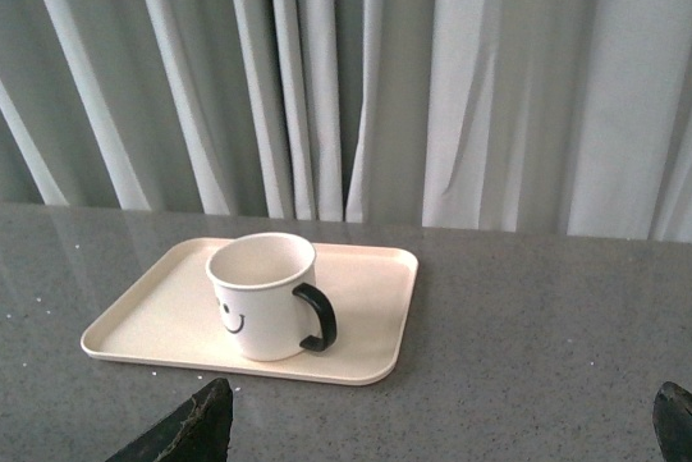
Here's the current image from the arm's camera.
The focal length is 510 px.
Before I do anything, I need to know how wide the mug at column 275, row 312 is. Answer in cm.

8.0 cm

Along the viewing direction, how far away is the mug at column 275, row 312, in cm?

42.0 cm

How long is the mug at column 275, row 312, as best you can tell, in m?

0.121 m

